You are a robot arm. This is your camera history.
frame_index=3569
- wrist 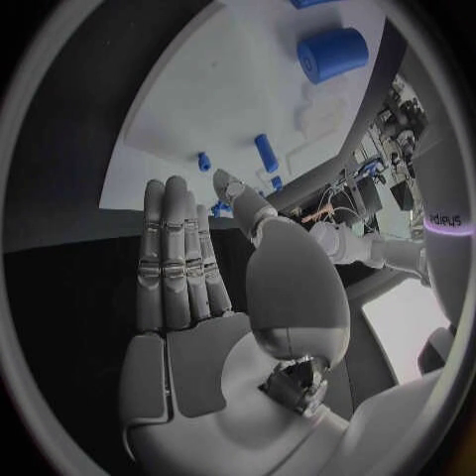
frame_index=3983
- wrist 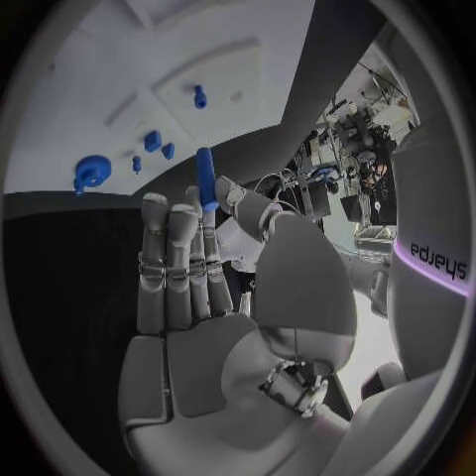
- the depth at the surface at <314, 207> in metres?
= 1.121
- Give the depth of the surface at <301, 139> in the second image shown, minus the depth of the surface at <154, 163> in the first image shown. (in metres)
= 0.185
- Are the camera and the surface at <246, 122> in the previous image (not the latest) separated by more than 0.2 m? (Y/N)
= N
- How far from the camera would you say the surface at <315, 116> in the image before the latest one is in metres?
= 0.140
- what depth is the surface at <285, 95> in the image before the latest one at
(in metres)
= 0.103
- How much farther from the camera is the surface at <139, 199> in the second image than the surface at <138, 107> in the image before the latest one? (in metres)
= 0.271
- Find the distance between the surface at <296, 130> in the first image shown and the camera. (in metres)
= 0.160
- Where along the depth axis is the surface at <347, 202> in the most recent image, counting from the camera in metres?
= 2.070
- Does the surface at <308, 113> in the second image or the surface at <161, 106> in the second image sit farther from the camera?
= surface at <308, 113> in the second image
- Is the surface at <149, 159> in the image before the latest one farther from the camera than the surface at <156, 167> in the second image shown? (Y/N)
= N
